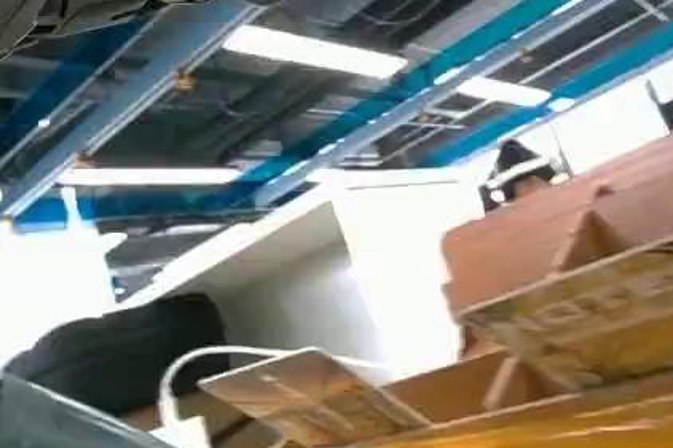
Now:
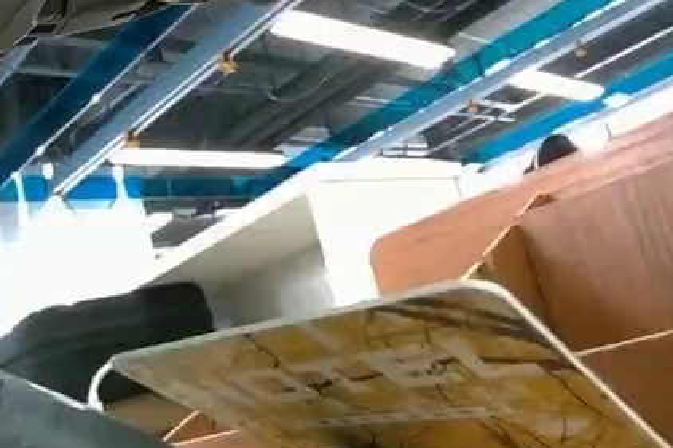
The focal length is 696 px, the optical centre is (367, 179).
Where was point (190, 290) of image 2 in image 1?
[200, 299]
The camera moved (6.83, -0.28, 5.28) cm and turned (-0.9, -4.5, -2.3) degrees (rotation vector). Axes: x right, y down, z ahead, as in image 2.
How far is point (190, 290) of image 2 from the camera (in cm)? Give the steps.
Match in image 1: (200, 299)
Lens distortion: small
Corrected for the turn = (200, 299) rotated by (0.9, 4.5, 2.3) degrees = (253, 280)
Parallax in x = 253 - 190 = 63 px
Pixels from centre = 253 - 367 = -114 px
Depth = (focal length * move right - pixels from centre * move ahead) / parallax = (696 * 6.83 - (-114) * 5.28) / 63 = (4753.68 - (-601.92)) / 63 = 5355.6 / 63 = 85.0 cm
